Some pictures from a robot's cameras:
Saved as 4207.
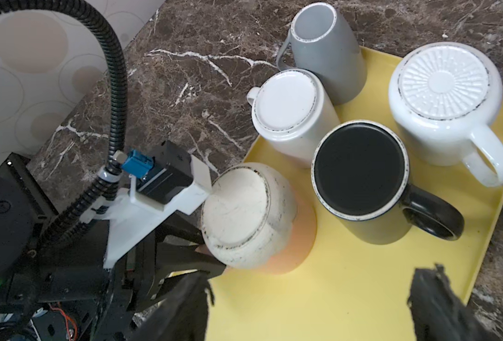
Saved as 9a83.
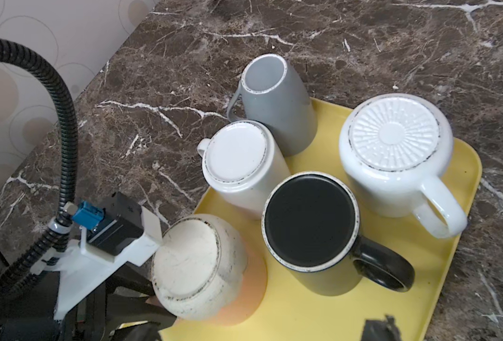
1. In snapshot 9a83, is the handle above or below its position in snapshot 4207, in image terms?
Below.
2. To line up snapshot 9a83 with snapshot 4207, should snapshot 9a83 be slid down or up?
Up.
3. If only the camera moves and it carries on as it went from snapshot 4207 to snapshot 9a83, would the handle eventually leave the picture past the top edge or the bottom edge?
The bottom edge.
